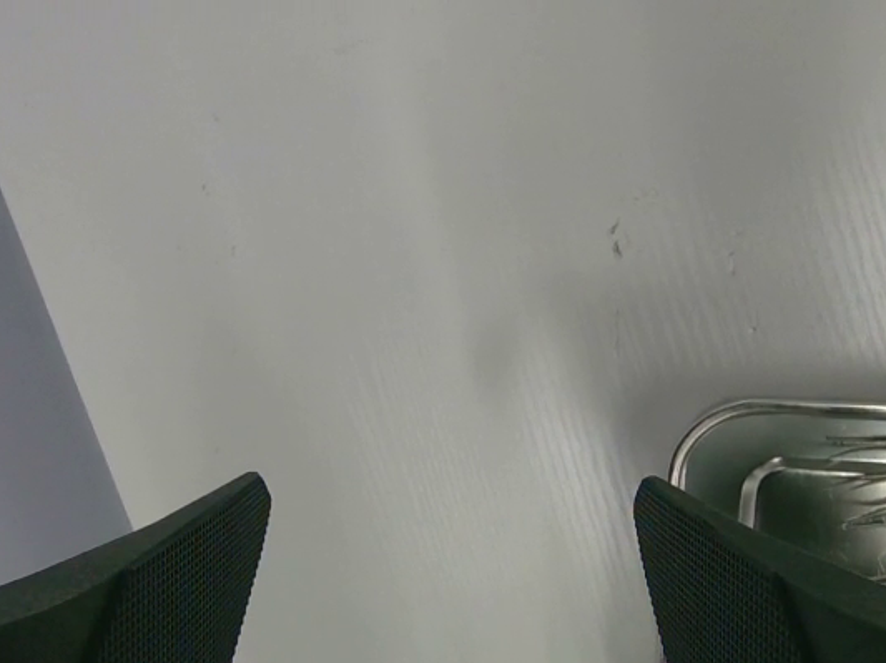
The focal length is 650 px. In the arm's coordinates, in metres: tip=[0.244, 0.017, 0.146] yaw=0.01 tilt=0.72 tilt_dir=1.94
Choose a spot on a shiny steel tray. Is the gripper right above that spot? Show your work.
Shiny steel tray: pixel (807, 472)
Spot straight below the gripper: (546, 392)
Error right in the image ~ 0.105 m
Error up in the image ~ -0.025 m
Image right, in the arm's axes = (cos(yaw), sin(yaw)) = (cos(0.01), sin(0.01)) = (1.000, 0.010)
Image up, in the arm's axes = (-sin(yaw), cos(yaw)) = (-0.010, 1.000)
Move = error right * image right + error up * image up = 0.105 * (1.000, 0.010) + (-0.025) * (-0.010, 1.000) = (0.105, -0.024) m
Goal = tip + move = (0.244, 0.017) + (0.105, -0.024) = (0.349, -0.007) m
Distance to move = sqrt(0.105**2 + (-0.024)**2) = 0.108 m
Lined up (within 0.02 m)? 0.108 >= 0.02, so no
